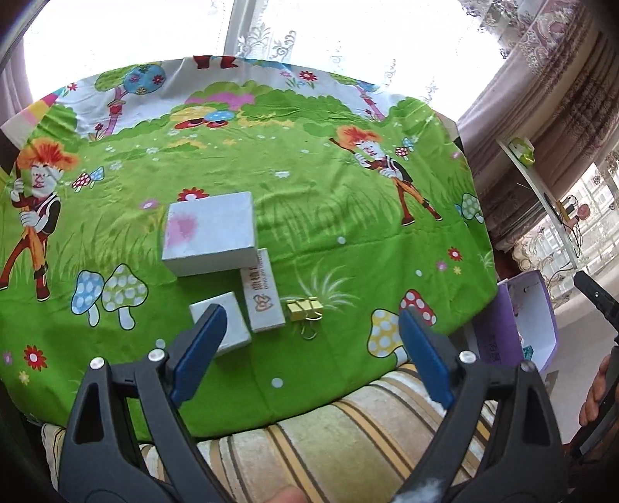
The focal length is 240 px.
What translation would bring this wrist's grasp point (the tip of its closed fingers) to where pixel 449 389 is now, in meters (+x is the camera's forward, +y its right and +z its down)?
(-0.072, 0.046, 0.015)

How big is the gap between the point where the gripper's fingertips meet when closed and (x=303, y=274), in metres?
0.122

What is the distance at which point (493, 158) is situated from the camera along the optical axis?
96.4cm

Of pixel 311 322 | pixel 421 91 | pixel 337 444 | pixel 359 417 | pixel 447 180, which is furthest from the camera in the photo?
pixel 421 91

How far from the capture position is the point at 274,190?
0.303m

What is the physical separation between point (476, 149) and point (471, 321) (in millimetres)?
784

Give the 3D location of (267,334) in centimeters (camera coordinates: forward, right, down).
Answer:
(20.8, -4.3, 8.7)

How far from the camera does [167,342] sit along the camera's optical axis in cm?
17.2

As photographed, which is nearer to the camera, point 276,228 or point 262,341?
point 262,341

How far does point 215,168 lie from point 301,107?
25.8 cm

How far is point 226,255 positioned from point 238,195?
0.204ft

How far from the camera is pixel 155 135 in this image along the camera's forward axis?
298 mm

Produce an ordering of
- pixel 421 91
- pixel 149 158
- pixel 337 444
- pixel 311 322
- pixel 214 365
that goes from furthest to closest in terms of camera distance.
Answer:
pixel 421 91 → pixel 149 158 → pixel 311 322 → pixel 214 365 → pixel 337 444

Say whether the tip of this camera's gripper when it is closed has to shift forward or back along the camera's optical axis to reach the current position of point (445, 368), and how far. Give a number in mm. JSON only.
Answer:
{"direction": "back", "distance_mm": 66}

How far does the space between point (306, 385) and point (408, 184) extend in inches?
14.91

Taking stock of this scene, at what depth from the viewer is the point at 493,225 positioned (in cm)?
135.5

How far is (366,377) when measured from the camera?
0.691ft

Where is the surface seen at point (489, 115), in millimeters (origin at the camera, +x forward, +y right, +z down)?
(654, 702, -501)

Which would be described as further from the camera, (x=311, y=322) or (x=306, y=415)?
(x=311, y=322)

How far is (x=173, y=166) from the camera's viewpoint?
10.86 inches

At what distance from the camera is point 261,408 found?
16.9 cm

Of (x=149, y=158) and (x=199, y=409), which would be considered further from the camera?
(x=149, y=158)

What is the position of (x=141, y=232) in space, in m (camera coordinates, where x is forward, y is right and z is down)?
(0.215, -0.192, -0.010)

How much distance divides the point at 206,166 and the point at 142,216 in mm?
114

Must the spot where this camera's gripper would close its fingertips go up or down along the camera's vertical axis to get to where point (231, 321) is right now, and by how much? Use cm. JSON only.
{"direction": "down", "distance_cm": 2.9}

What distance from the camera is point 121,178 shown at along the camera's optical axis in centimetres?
23.9

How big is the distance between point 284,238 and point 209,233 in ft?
0.310
